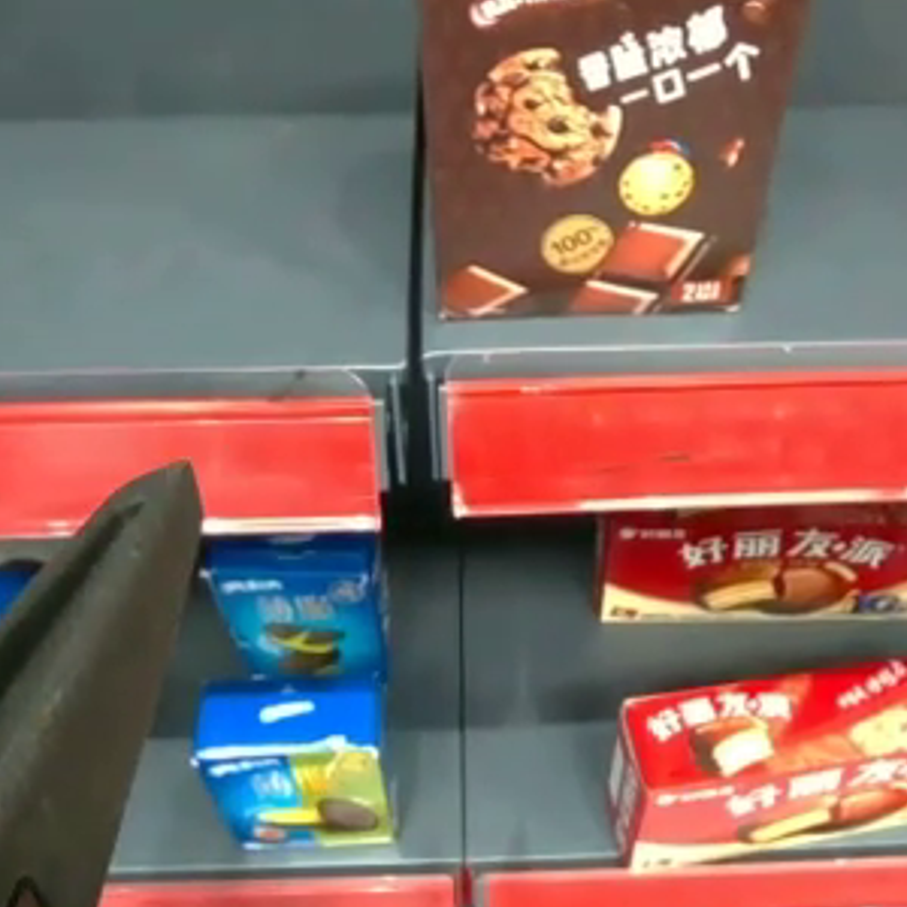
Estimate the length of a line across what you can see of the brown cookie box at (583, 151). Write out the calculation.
Actual span: about 9.0 cm
Edges: (427, 151), (775, 151)
Span in pixels = 775 - 427 = 348 px
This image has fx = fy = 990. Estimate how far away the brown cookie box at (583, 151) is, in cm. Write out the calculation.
Distance from the camera = focal length * actual span / span in pixels = 990 * 9.0 / 348 = 25.6 cm
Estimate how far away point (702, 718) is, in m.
0.552
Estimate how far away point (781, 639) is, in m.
0.702
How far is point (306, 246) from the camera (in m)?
0.343
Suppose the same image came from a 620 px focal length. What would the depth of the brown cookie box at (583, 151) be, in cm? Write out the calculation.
Distance from the camera = focal length * actual span / span in pixels = 620 * 9.0 / 348 = 16.0 cm
